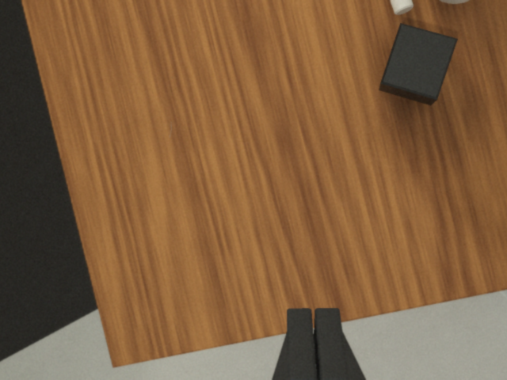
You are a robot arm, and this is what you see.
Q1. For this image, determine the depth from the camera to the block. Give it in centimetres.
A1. 33.2cm

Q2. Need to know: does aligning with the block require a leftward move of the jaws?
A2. nope

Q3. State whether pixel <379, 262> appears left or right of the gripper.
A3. right

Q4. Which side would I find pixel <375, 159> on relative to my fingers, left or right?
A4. right

